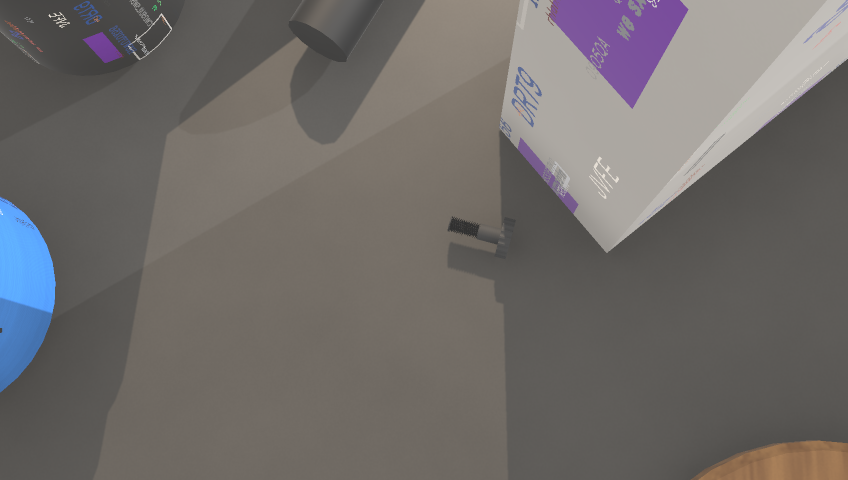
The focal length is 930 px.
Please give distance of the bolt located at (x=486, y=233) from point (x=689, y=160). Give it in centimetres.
About 11.0cm.
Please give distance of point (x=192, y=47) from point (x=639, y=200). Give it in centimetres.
About 18.4cm.
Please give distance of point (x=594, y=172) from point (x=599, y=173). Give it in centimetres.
About 0.4cm.
